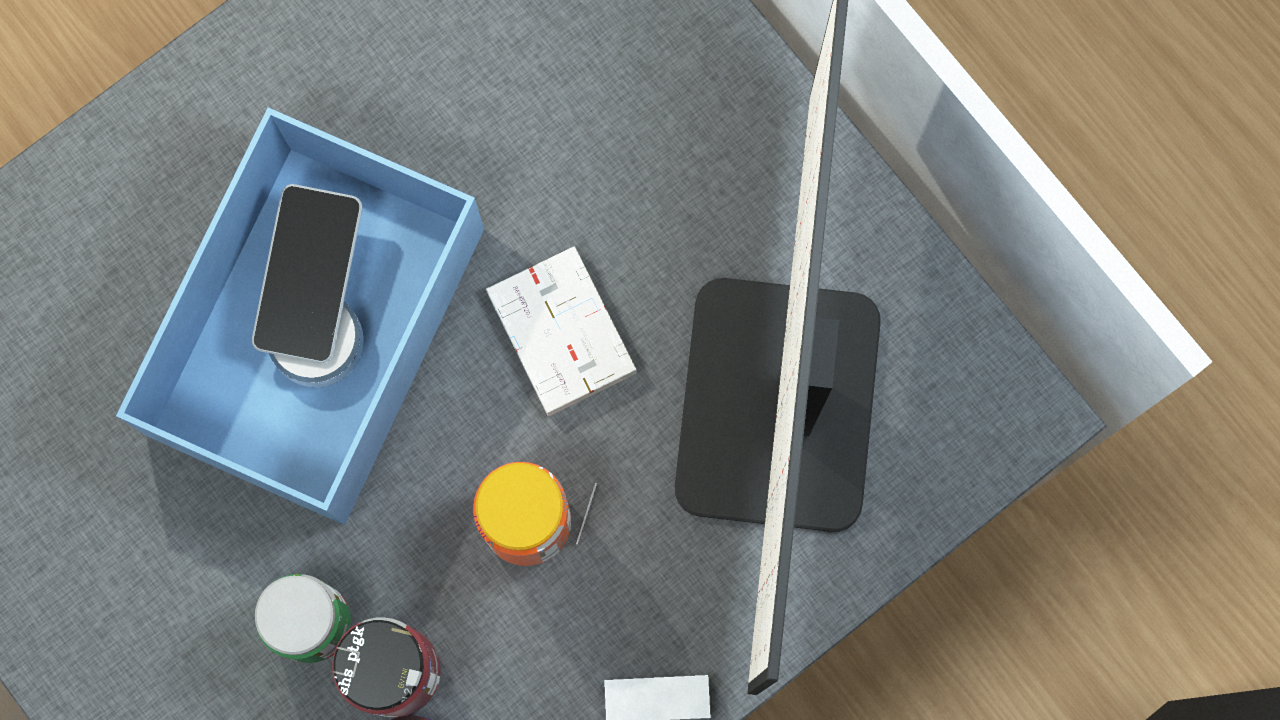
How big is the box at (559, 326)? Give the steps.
Actual size ≈ 13.0 cm
Edges: (530, 267), (592, 394)
Apparent size = √((592 − 530)² + (394 − 267)²) = 141 px
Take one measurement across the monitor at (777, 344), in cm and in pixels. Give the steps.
Actual size ≈ 16.9 cm
Edges: (691, 336), (876, 355)
Apparent size = √((876 − 691)² + (355 − 336)²) = 186 px
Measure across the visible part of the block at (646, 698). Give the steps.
Actual size ≈ 9.1 cm
Edges: (605, 701), (708, 696)
Apparent size = √((708 − 605)² + (701 − 696)²) = 103 px
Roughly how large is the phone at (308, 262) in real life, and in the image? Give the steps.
Actual size ≈ 15.1 cm
Edges: (290, 356), (323, 190)
Apparent size = √((323 − 290)² + (356 − 190)²) = 169 px
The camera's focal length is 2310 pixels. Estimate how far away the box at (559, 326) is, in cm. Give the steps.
Distance = focal length × actual size ÷ apparent size = 2310 × 13.0 ÷ 141 = 213.0 cm
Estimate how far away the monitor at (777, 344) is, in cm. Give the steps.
Distance = focal length × actual size ÷ apparent size = 2310 × 16.9 ÷ 186 = 209.9 cm
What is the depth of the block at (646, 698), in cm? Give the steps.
Distance = focal length × actual size ÷ apparent size = 2310 × 9.1 ÷ 103 = 204.1 cm
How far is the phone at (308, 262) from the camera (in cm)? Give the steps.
Distance = focal length × actual size ÷ apparent size = 2310 × 15.1 ÷ 169 = 206.4 cm
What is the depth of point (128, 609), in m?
2.068
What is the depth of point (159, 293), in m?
2.118
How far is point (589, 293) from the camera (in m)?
2.093
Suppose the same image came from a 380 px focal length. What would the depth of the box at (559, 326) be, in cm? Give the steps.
Distance = focal length × actual size ÷ apparent size = 380 × 13.0 ÷ 141 = 35.0 cm
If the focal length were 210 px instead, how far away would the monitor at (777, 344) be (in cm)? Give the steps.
Distance = focal length × actual size ÷ apparent size = 210 × 16.9 ÷ 186 = 19.1 cm
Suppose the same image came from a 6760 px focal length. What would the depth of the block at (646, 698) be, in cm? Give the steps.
Distance = focal length × actual size ÷ apparent size = 6760 × 9.1 ÷ 103 = 597.2 cm
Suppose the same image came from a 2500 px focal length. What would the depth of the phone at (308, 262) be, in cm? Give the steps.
Distance = focal length × actual size ÷ apparent size = 2500 × 15.1 ÷ 169 = 223.4 cm
